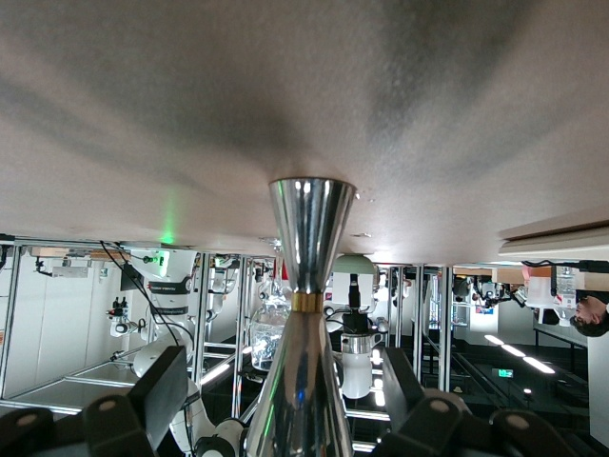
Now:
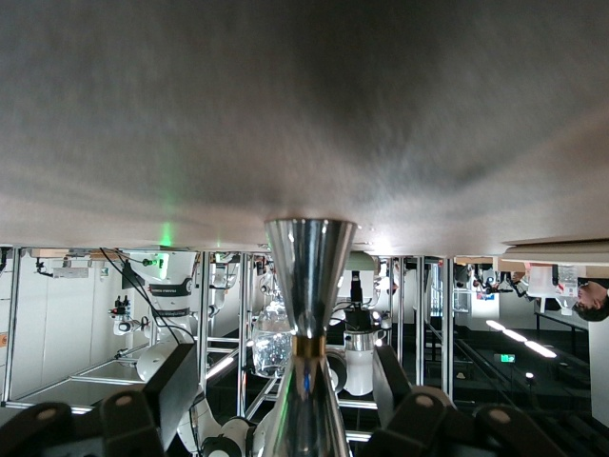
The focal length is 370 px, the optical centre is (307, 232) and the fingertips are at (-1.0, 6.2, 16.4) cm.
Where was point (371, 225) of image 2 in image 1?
[370, 191]
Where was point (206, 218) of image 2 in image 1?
[210, 178]
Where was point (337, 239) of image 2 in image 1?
[338, 200]
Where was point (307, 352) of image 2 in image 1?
[307, 309]
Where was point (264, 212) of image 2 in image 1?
[268, 168]
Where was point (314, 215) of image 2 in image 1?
[317, 173]
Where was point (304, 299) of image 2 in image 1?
[304, 257]
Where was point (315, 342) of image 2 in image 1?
[313, 300]
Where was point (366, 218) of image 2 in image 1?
[366, 178]
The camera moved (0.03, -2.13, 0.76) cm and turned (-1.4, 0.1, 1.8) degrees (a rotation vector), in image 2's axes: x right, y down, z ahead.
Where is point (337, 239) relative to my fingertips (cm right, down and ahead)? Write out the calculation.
Same point in image 1: (338, 200)
Lens distortion: small
Without the rotation = (338, 200) rotated by (1.4, -0.1, -1.8) degrees = (336, 190)
Disparity in y = 190 - 239 = -49 px
Pixels from centre = 190 - 232 = -42 px
Depth = (focal length · move down - pixels from centre · move ahead) / disparity = (370 · (-2.13) - (-42) · 0.76) / (-49) = (-788.1 - (-31.92)) / (-49) = -756.18 / (-49) = 15.4 cm
Right of the camera = (x - centre x) · depth / focal length = (337 - 307) · 15.4 / 370 = 1.2 cm
Down from the camera = (y - centre y) · depth / focal length = (239 - 232) · 15.4 / 370 = 0.3 cm
Offset = (right, down, depth) - fingertips = (1.2, 0.3, 15.4) - (-1.0, 6.2, 16.4) = (2.2, -5.9, -1.0) cm
Between the fingers? no
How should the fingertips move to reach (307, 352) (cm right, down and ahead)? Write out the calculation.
Same point in image 1: (307, 309)
Lens distortion: small
Without the rotation = (307, 309) rotated by (1.4, -0.1, -1.8) degrees = (309, 300)
Disparity in y = 300 - 352 = -52 px
Pixels from centre = 300 - 232 = 68 px
Depth = (focal length · move down - pixels from centre · move ahead) / disparity = (370 · (-2.13) - 68 · 0.76) / (-52) = (-788.1 - 51.68) / (-52) = -839.78 / (-52) = 16.1 cm
Right of the camera = (x - centre x) · depth / focal length = (307 - 307) · 16.1 / 370 = 0.0 cm
Down from the camera = (y - centre y) · depth / focal length = (352 - 232) · 16.1 / 370 = 5.2 cm
Offset = (right, down, depth) - fingertips = (0.0, 5.2, 16.1) - (-1.0, 6.2, 16.4) = (1.0, -1.0, -0.3) cm
Between the fingers? yes
